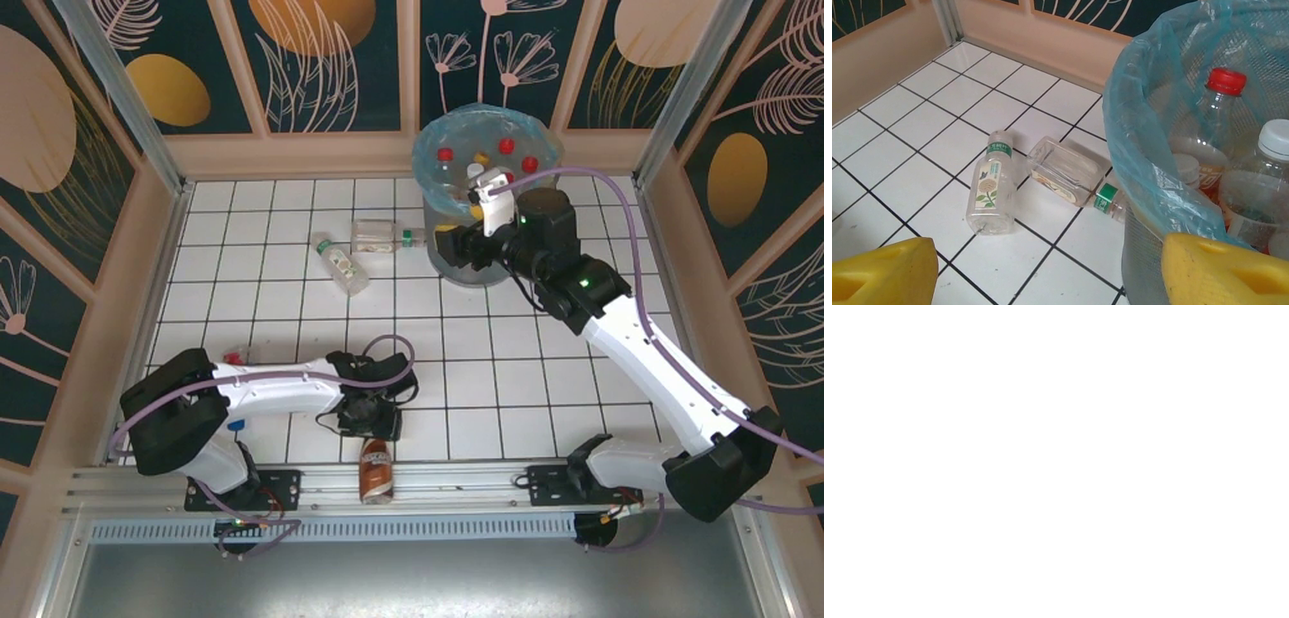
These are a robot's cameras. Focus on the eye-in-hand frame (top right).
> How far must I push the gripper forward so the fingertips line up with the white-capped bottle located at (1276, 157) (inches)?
5.8 in.
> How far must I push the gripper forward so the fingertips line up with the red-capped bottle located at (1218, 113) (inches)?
8.8 in.
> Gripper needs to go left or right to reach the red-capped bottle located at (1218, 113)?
Right.
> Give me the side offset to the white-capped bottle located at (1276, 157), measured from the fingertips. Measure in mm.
179 mm right.
